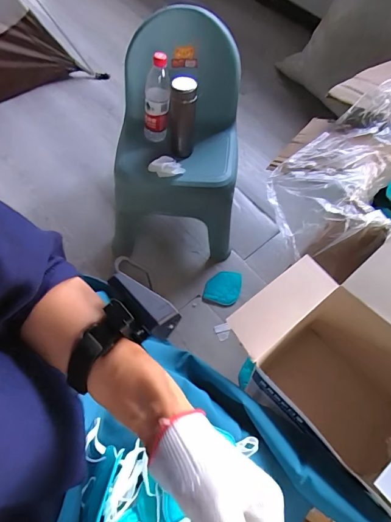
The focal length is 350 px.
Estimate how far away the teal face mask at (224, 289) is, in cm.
111.8
